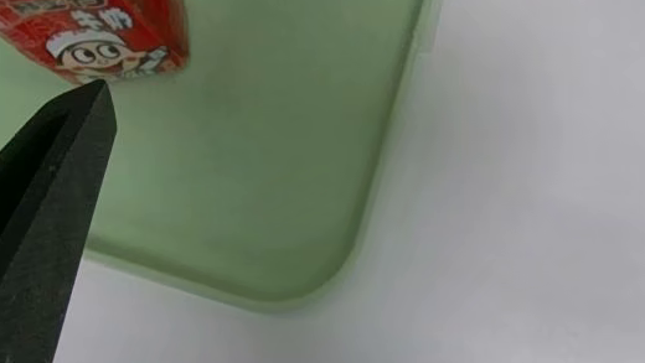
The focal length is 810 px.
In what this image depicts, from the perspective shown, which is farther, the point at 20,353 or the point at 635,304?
the point at 635,304

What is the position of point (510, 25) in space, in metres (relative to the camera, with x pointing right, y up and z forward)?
(0.073, 0.060, 0.306)

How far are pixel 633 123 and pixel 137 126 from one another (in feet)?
0.62

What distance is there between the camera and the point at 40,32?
10.55 inches

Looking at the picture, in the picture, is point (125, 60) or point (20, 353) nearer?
point (20, 353)

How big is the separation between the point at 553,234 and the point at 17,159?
0.757 feet

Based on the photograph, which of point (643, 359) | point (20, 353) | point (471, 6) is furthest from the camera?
point (471, 6)

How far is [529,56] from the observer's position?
0.996 ft

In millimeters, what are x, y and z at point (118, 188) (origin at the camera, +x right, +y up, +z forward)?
(-79, -3, 317)

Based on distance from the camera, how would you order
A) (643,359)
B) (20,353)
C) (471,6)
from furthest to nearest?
(471,6) > (643,359) > (20,353)

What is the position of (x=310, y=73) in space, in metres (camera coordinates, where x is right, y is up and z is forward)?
(-0.004, 0.042, 0.313)

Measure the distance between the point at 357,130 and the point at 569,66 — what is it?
84 millimetres

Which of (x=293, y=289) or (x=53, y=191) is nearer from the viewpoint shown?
(x=53, y=191)

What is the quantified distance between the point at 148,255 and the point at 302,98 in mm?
84

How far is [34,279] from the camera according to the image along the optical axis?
0.300ft

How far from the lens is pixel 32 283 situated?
0.09m

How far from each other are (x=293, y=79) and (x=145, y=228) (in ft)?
0.27

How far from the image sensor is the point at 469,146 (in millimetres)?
302

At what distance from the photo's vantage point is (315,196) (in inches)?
12.08

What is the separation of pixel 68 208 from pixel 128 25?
176mm

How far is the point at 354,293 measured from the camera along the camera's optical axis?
11.86 inches

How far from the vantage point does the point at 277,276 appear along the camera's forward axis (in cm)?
30.5

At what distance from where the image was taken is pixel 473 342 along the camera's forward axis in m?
0.29
